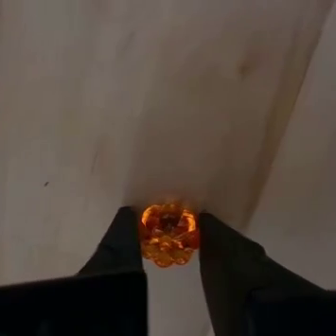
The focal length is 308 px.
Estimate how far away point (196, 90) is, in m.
0.099
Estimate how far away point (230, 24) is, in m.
0.092
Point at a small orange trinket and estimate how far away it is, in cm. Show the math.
Position in the image: (168, 235)
Edges: (166, 202), (172, 265)
Size in pixels = sqrt((172 - 166)^2 + (265 - 202)^2) = 63 px
Actual size ≈ 2.2 cm
Depth = focal length * actual size / size in pixels = 308 * 2.2 / 63 = 10.8 cm
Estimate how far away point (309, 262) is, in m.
0.115
